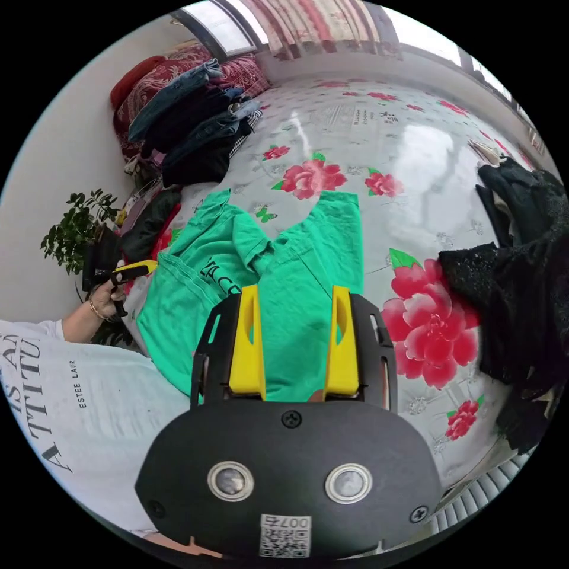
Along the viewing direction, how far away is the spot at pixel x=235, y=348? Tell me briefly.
In this image, the depth of the spot at pixel x=235, y=348 is roughly 7.4 cm.
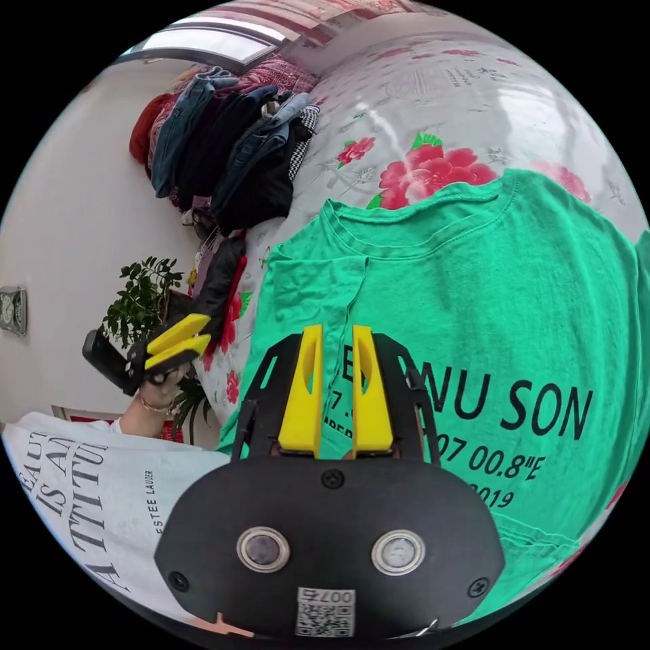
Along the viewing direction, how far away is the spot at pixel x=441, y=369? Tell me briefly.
In this image, the depth of the spot at pixel x=441, y=369 is roughly 13.5 cm.
